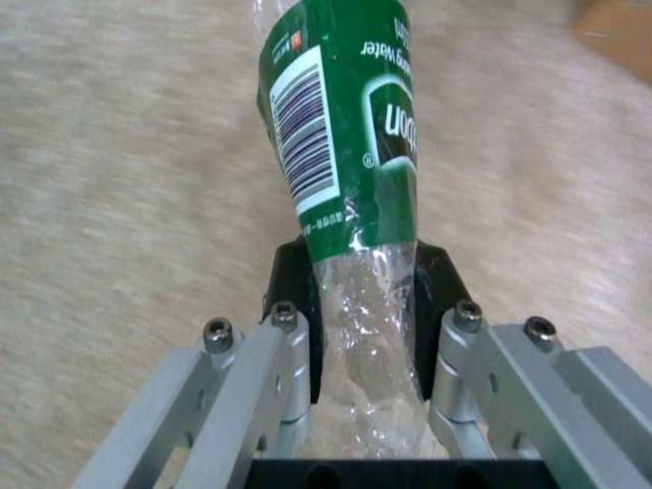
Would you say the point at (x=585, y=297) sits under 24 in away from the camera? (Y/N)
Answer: Y
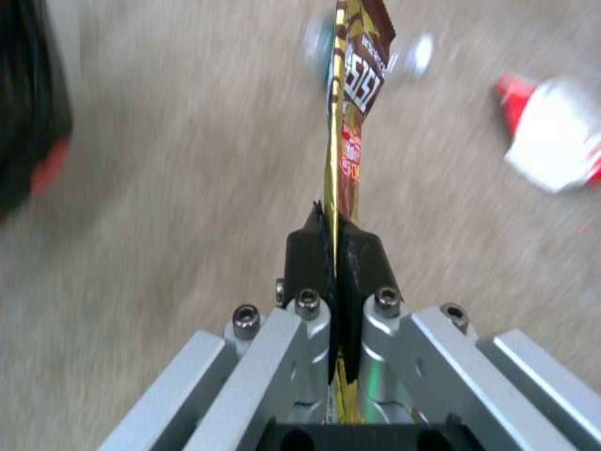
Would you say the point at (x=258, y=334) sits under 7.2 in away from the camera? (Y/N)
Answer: Y
